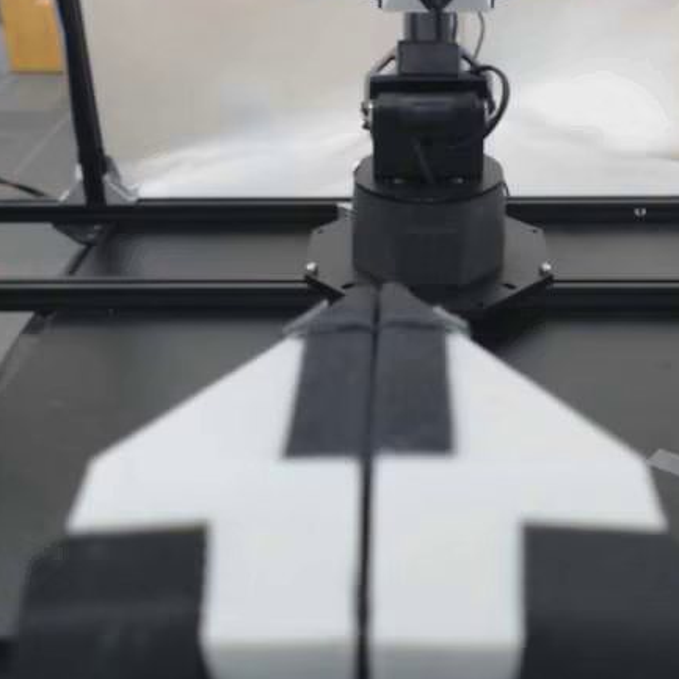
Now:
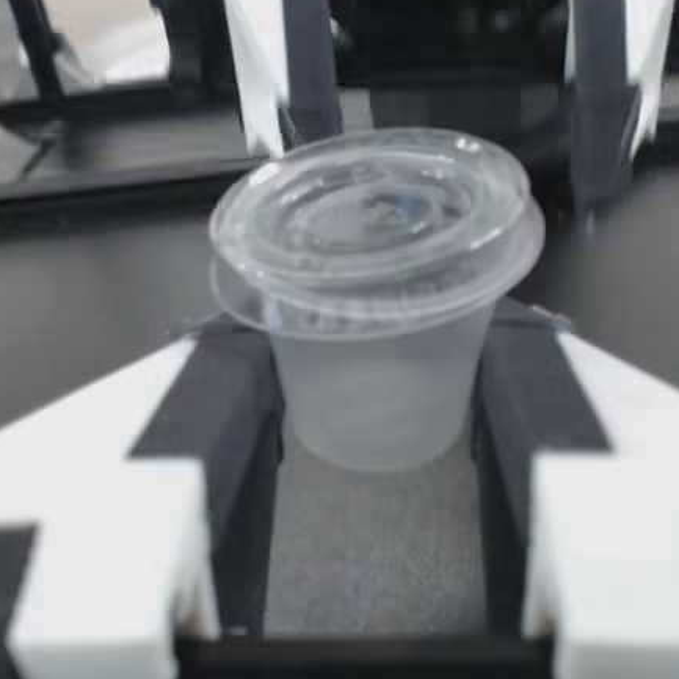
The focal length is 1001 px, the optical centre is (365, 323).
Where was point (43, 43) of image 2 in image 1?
[96, 164]
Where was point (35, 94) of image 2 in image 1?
[82, 202]
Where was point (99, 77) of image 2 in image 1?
[135, 195]
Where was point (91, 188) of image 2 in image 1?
[137, 291]
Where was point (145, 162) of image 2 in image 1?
[173, 270]
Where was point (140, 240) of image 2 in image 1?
[175, 335]
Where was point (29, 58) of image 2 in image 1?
[83, 175]
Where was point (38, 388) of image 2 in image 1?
[110, 441]
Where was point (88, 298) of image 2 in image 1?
[140, 377]
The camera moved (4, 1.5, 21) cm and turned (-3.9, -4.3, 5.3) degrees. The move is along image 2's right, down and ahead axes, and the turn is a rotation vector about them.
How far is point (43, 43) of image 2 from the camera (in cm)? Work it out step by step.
Same point in image 1: (96, 164)
Lens distortion: small
Without the rotation = (96, 164) rotated by (3.9, 4.3, -5.3) degrees = (156, 119)
Parallax in x = 156 - 43 = 113 px
Pixels from centre = 156 - 365 = -209 px
Depth = (focal length * move right - pixels from centre * move ahead) / parallax = (1001 * 4 - (-209) * 21) / 113 = (4004 - (-4389)) / 113 = 8393 / 113 = 74.3 cm
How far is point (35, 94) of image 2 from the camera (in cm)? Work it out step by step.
Same point in image 1: (82, 202)
Lens distortion: small
Without the rotation = (82, 202) rotated by (3.9, 4.3, -5.3) degrees = (146, 158)
Parallax in x = 146 - 35 = 111 px
Pixels from centre = 146 - 365 = -219 px
Depth = (focal length * move right - pixels from centre * move ahead) / parallax = (1001 * 4 - (-219) * 21) / 111 = (4004 - (-4599)) / 111 = 8603 / 111 = 77.5 cm
